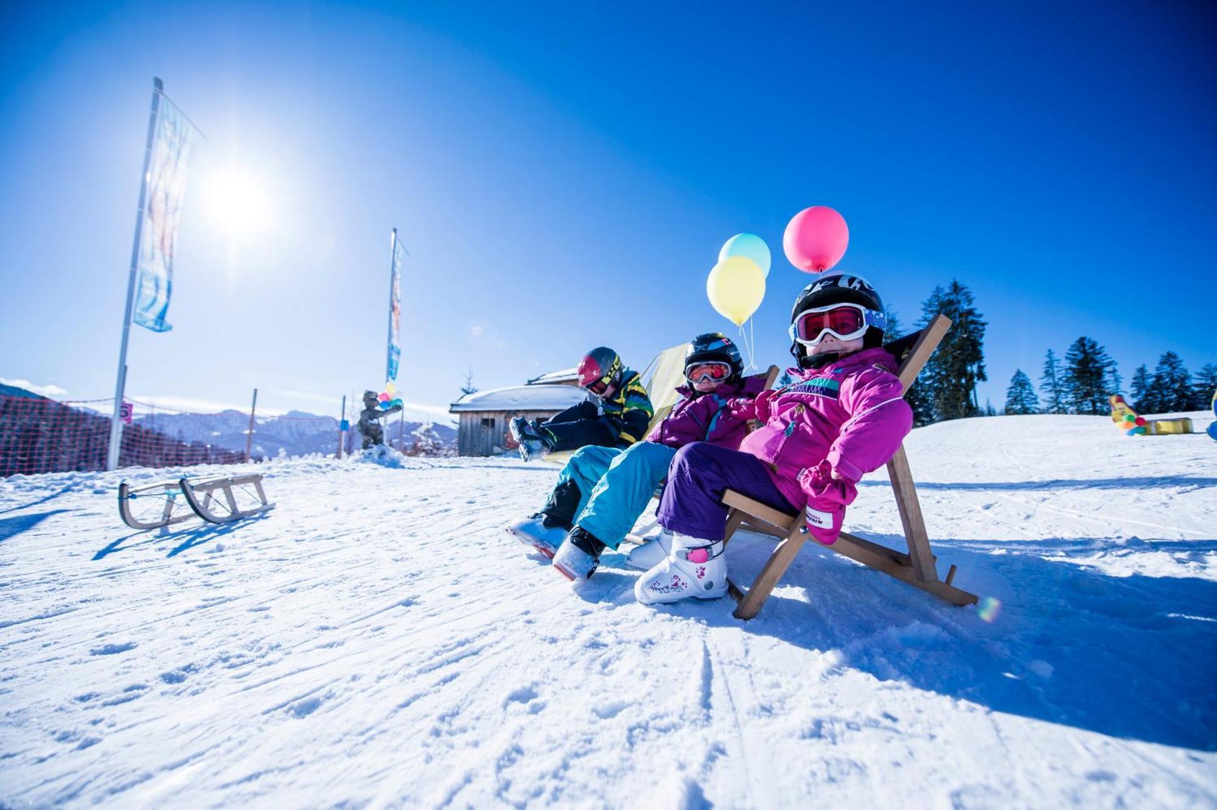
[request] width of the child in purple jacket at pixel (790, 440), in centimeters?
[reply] approximately 34.3 cm
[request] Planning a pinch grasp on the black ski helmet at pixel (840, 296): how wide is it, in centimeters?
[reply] approximately 21.6 cm
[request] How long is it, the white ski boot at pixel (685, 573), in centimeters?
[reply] approximately 22.6 cm
